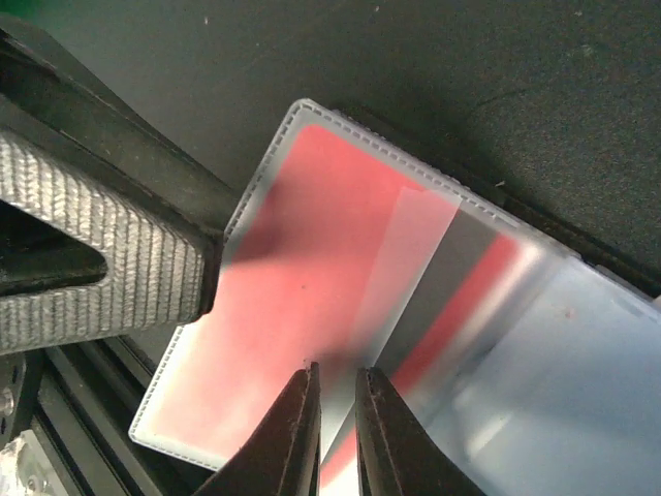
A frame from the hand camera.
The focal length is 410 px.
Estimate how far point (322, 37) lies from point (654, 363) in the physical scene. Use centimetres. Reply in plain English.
Just about 11.6 centimetres.
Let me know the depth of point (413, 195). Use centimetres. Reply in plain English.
It's about 8.7 centimetres away.
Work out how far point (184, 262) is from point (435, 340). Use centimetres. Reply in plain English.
They're about 5.8 centimetres apart.
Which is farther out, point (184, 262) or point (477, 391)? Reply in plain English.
I think point (477, 391).
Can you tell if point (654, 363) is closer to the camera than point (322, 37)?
Yep
